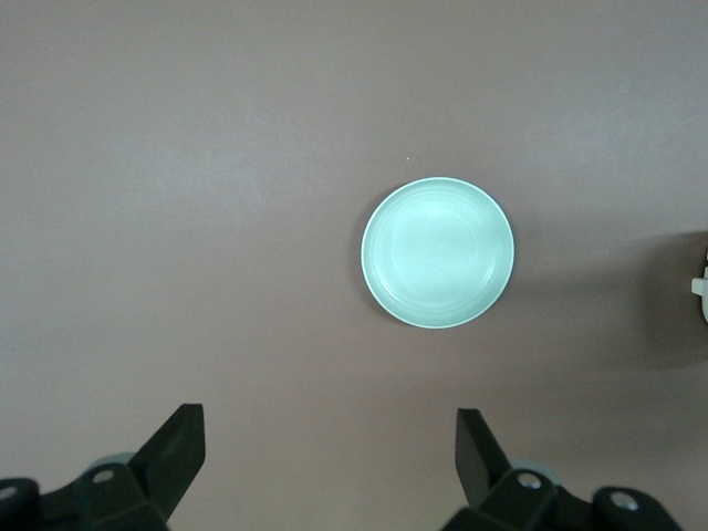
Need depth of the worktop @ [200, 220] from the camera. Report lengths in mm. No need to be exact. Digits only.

547

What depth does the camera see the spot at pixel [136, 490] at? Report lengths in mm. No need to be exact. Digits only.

93

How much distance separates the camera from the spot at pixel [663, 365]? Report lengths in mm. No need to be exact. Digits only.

547

